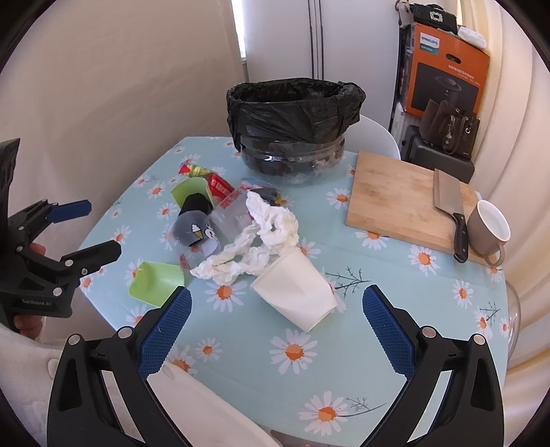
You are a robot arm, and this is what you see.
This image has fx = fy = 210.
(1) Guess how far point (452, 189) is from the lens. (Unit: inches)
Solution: 14.5 in
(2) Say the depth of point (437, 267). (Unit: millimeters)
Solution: 283 mm
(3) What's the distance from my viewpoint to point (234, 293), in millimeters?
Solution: 299 mm
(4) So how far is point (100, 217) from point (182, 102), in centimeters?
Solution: 50.4 cm
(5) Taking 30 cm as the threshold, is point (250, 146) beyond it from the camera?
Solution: yes
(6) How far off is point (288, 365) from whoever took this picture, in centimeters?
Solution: 22.8 cm
